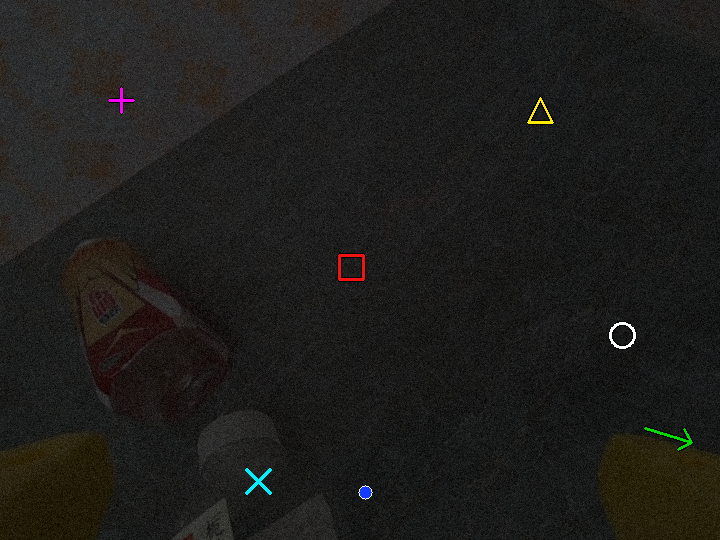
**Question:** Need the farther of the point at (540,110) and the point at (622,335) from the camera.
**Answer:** The point at (540,110)

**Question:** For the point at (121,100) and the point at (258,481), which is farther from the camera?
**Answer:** The point at (121,100)

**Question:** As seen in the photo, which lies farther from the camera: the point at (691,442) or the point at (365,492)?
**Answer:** The point at (365,492)

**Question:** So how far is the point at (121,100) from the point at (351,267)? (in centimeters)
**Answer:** 32.7 centimeters

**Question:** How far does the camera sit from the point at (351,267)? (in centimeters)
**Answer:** 31.8 centimeters

